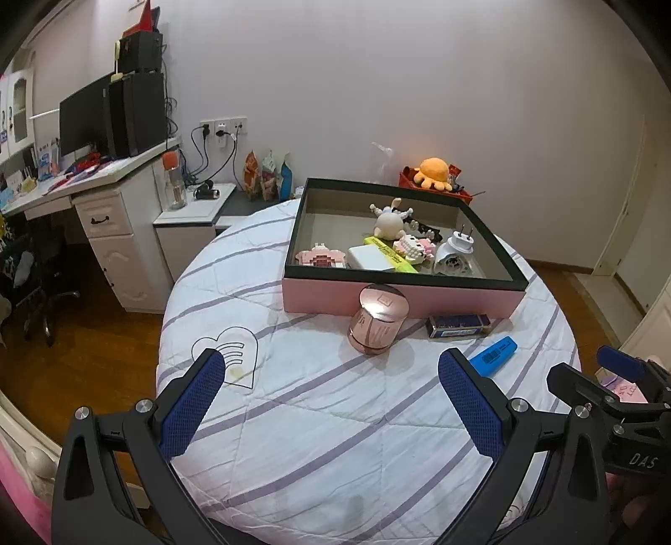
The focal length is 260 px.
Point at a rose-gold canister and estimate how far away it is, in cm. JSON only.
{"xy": [376, 322], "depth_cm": 20.7}
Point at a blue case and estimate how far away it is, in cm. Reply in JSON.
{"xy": [499, 352], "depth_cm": 22.1}
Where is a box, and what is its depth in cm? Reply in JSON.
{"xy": [334, 216], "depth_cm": 42.0}
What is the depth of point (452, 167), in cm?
117.6
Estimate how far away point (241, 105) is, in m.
0.978
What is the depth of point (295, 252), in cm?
30.3
